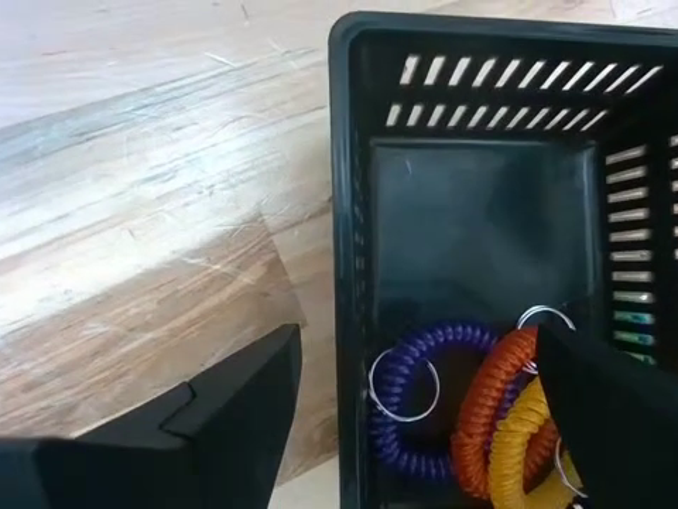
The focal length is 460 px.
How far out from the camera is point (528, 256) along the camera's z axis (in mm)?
165

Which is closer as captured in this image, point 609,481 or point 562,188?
point 609,481

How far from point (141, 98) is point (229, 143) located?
0.093 feet

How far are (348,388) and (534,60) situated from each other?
94mm

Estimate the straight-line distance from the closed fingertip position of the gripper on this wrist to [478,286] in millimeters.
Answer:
62

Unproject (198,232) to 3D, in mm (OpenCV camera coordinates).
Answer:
(-43, -7, 146)

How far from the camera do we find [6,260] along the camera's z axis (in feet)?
0.449

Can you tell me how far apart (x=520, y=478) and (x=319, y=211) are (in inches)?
4.08

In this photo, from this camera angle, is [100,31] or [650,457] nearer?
[650,457]

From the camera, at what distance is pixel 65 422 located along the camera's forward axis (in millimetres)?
138

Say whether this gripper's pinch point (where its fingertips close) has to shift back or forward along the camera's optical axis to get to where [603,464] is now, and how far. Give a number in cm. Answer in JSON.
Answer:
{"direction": "back", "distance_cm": 3.1}

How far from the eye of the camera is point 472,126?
0.495 ft

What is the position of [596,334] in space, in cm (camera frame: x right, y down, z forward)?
(9.5, 2.9, 15.9)

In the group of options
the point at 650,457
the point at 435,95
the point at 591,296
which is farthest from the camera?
the point at 591,296

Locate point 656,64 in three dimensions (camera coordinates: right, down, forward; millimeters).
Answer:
(85, -51, 114)

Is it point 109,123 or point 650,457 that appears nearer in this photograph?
point 650,457

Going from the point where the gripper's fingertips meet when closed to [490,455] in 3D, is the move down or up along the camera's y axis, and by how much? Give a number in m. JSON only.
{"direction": "down", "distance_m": 0.041}

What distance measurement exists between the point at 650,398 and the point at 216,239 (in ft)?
0.398

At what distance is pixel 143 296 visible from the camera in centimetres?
14.3

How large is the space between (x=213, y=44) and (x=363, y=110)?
0.054 m

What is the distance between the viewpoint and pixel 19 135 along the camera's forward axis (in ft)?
0.454

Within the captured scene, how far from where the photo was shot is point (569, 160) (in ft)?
0.535

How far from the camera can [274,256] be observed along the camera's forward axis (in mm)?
150

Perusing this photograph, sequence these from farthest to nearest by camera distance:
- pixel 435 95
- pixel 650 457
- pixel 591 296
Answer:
pixel 591 296, pixel 435 95, pixel 650 457

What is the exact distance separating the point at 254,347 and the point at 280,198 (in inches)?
2.72

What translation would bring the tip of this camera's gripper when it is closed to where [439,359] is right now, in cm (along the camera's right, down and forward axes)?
(1.4, 1.5, 4.4)

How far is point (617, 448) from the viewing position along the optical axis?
7.2 cm
